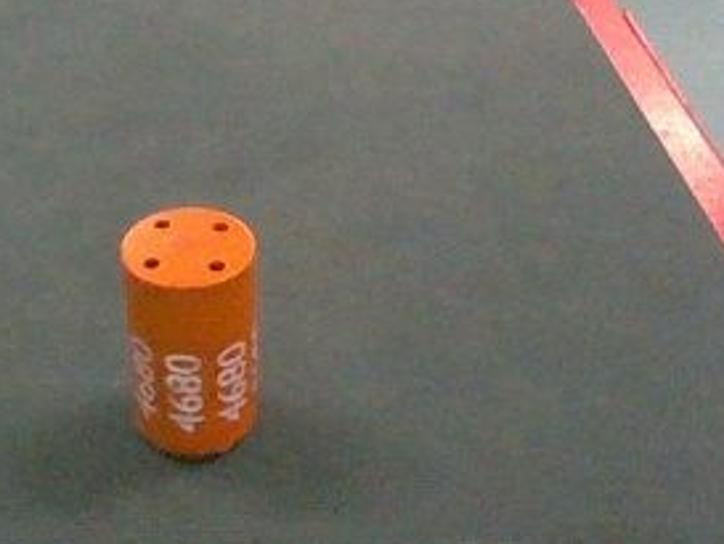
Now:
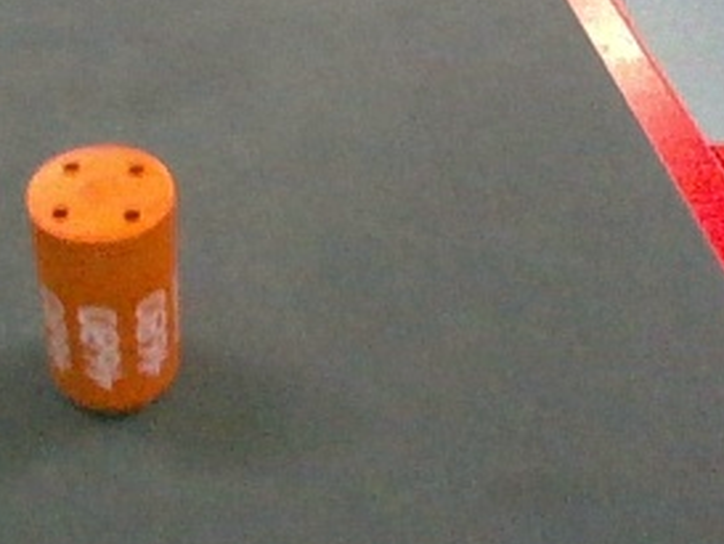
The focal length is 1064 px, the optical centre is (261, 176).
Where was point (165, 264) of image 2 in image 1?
[246, 315]
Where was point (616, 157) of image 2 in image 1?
[678, 236]
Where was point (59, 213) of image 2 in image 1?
[150, 263]
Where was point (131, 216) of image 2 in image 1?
[216, 266]
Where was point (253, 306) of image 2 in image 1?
[326, 365]
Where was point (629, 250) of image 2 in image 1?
[691, 322]
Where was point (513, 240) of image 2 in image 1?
[576, 310]
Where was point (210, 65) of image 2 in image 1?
[287, 148]
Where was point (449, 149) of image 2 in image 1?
[514, 227]
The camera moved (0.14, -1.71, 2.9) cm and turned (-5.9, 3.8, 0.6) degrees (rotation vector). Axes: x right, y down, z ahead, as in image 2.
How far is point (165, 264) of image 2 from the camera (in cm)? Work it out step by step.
Same point in image 1: (246, 315)
Lens distortion: small
Without the rotation = (246, 315) rotated by (5.9, -3.8, -0.6) degrees = (176, 205)
Disparity in y = 205 - 264 = -59 px
Pixels from centre = 205 - 176 = 29 px
Depth = (focal length * move down - pixels from centre * move ahead) / disparity = (1064 * (-1.71) - 29 * 2.9) / (-59) = (-1819.44 - 84.1) / (-59) = -1903.54 / (-59) = 32.3 cm
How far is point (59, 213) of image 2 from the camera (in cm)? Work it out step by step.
Same point in image 1: (150, 263)
Lens distortion: small
Without the rotation = (150, 263) rotated by (5.9, -3.8, -0.6) degrees = (79, 155)
Disparity in y = 155 - 213 = -58 px
Pixels from centre = 155 - 176 = -21 px
Depth = (focal length * move down - pixels from centre * move ahead) / disparity = (1064 * (-1.71) - (-21) * 2.9) / (-58) = (-1819.44 - (-60.9)) / (-58) = -1758.54 / (-58) = 30.3 cm
